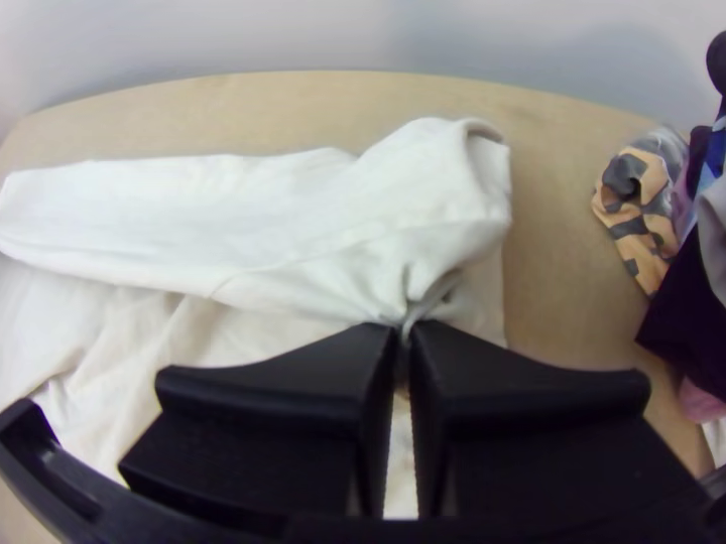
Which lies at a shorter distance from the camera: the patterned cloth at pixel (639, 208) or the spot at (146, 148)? That's the patterned cloth at pixel (639, 208).
